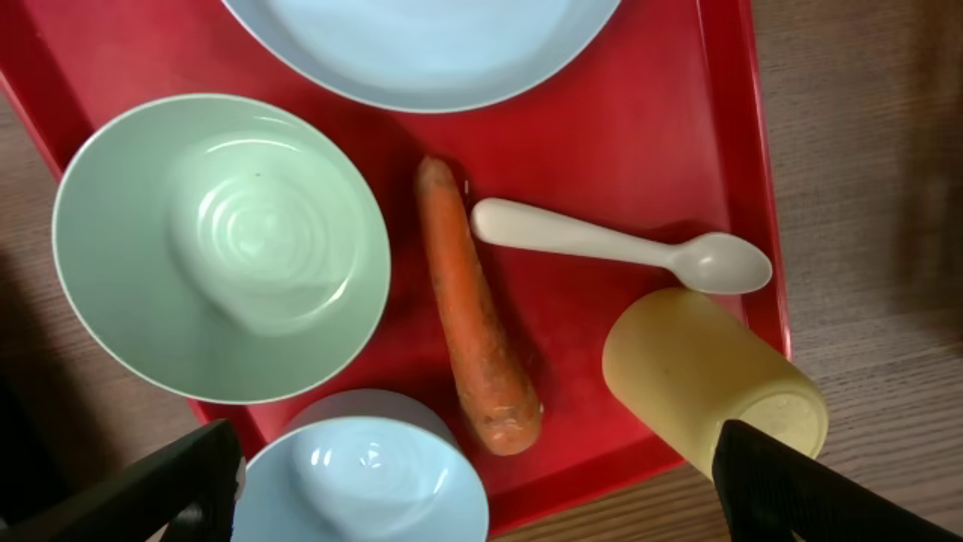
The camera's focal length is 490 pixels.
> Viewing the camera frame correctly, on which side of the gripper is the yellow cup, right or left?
right
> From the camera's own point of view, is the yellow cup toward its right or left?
right
